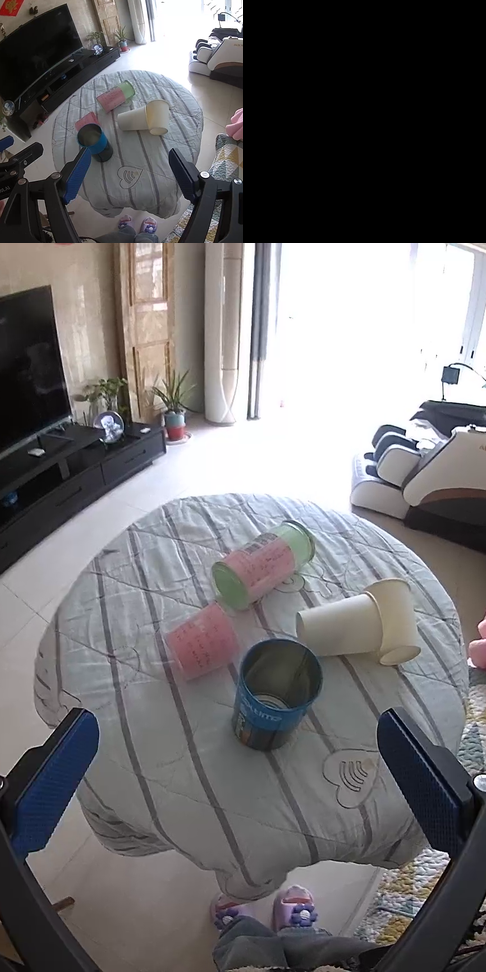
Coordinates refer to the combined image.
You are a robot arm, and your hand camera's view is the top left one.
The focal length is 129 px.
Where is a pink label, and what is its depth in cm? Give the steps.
Location: (116, 96)
Endpoints: (101, 105), (123, 92)
Span in pixels = √((123 − 101)² + (105 − 92)²) = 26 px
True span ≈ 8.6 cm
Distance from the camera = focal length × true span ÷ span in pixels = 129 × 8.6 ÷ 26 = 42.7 cm
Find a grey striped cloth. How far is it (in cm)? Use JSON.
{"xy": [152, 161], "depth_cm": 32.3}
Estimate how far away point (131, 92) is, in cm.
45.0
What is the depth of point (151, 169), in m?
0.310
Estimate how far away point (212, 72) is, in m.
1.377
